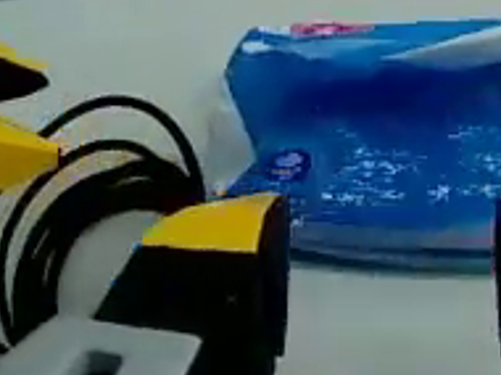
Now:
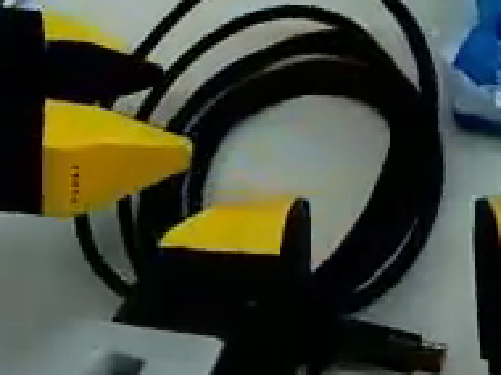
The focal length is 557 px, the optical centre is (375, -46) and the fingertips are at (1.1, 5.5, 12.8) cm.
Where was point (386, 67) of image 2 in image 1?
[186, 188]
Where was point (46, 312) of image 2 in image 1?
out of view
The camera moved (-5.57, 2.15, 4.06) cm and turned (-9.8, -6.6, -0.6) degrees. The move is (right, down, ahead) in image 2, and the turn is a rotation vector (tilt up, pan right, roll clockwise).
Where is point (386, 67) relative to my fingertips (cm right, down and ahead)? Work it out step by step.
Same point in image 1: (186, 188)
Lens distortion: too large to triangulate
Estimated depth ≈ 17.8 cm
Right of the camera = (x - centre x) × depth / focal length = (386 - 375) × 17.8 / 557 = 0.4 cm
Down from the camera = (y - centre y) × depth / focal length = (67 - (-46)) × 17.8 / 557 = 3.6 cm
From the fingertips = (right, down, depth) - fingertips = (0.4, 3.6, 17.8) - (1.1, 5.5, 12.8) = (-0.7, -1.9, 5.0) cm
Is that point where the fingertips would close? no
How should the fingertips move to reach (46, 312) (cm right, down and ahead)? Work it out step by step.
Same point in image 1: out of view, so can't triangulate
Estimated depth ≈ 14.0 cm
Right of the camera ≈ -11.7 cm
Down from the camera ≈ 12.7 cm
From the fingertips = (right, down, depth) - fingertips = (-11.7, 12.7, 14.0) - (1.1, 5.5, 12.8) = (-12.8, 7.2, 1.2) cm
Is that point where the fingertips would close? no
